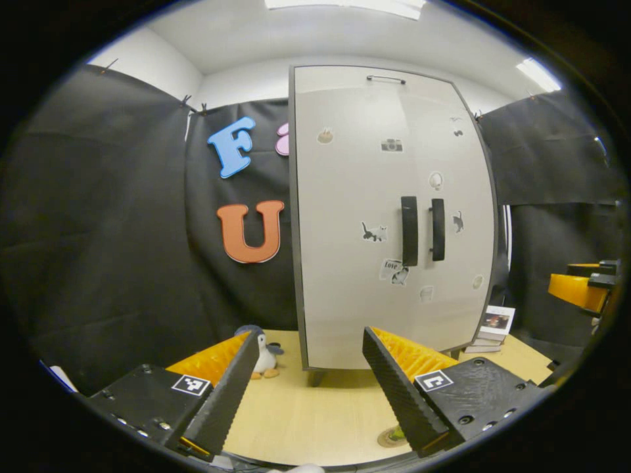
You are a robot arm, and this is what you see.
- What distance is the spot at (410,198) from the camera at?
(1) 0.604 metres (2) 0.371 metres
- (2) 0.371 metres
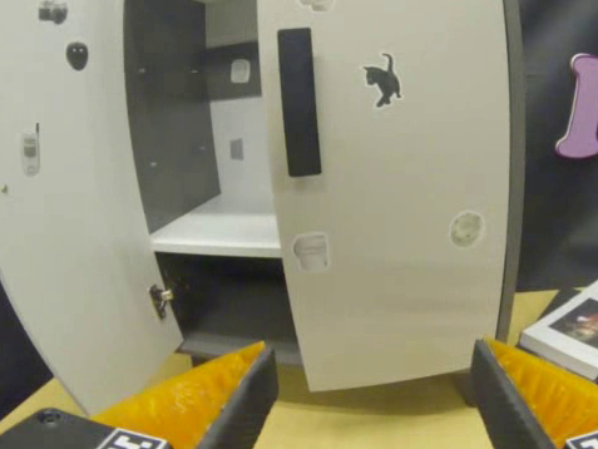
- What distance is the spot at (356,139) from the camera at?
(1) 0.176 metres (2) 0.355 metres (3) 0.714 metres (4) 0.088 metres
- (2) 0.355 metres
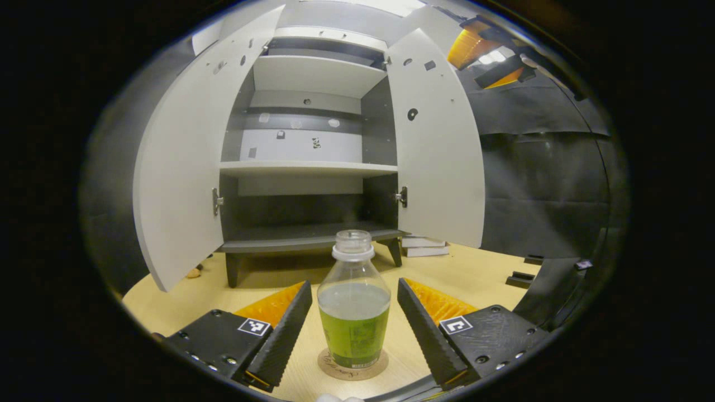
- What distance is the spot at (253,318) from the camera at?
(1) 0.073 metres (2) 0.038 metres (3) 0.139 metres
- (1) 0.073 metres
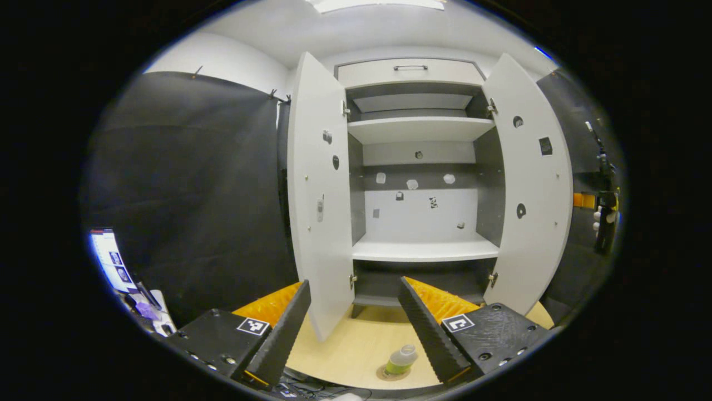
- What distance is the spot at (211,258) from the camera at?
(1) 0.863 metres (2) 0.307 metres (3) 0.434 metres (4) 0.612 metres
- (4) 0.612 metres
